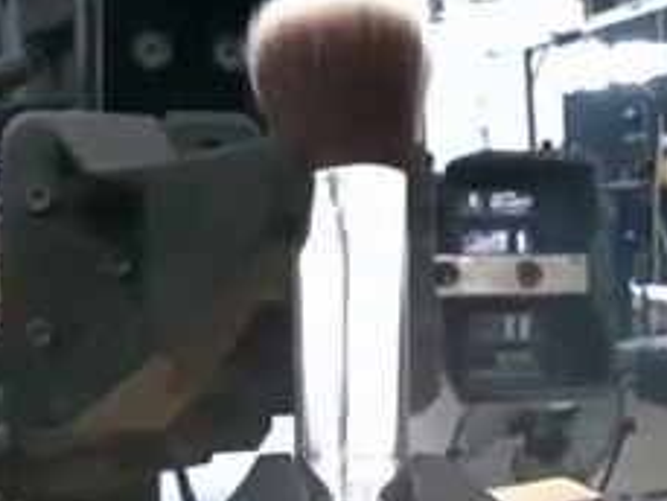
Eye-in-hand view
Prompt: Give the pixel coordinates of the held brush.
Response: (345, 307)

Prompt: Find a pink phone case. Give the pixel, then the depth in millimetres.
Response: No pink phone case in view, so I can't say.

